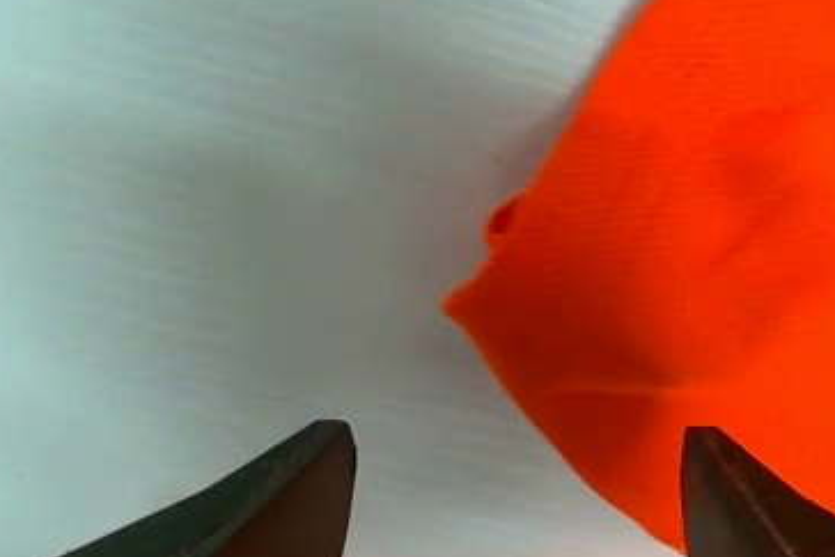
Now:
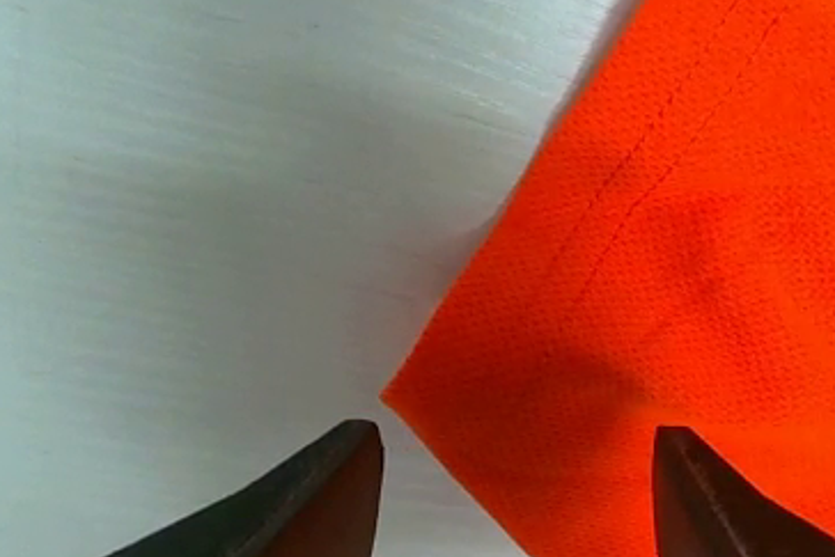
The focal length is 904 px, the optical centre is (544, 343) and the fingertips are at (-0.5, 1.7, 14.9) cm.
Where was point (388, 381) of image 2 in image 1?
[451, 292]
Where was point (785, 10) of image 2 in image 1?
out of view
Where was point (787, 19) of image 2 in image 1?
out of view
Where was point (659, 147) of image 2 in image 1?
[729, 63]
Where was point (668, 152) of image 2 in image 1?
[739, 67]
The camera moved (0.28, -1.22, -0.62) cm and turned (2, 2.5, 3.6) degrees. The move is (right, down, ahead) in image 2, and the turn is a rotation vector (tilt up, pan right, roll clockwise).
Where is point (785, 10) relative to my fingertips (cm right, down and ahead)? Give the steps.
Match in image 1: out of view, so can't triangulate
Depth by eye ≈ 15.2 cm
Right of the camera = (x - centre x) × depth / focal length = (785 - 544) × 15.2 / 904 = 4.1 cm
Down from the camera = (y - centre y) × depth / focal length = (10 - 343) × 15.2 / 904 = -5.6 cm
Offset = (right, down, depth) - fingertips = (4.1, -5.6, 15.2) - (-0.5, 1.7, 14.9) = (4.6, -7.3, 0.3) cm
Between the fingers? no
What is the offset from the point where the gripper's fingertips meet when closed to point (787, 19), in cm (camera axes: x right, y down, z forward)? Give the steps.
Match in image 1: out of view, so can't triangulate
Depth by eye ≈ 15.2 cm
Right of the camera = (x - centre x) × depth / focal length = (787 - 544) × 15.2 / 904 = 4.1 cm
Down from the camera = (y - centre y) × depth / focal length = (19 - 343) × 15.2 / 904 = -5.4 cm
Offset = (right, down, depth) - fingertips = (4.1, -5.4, 15.2) - (-0.5, 1.7, 14.9) = (4.6, -7.1, 0.3) cm
Between the fingers? no
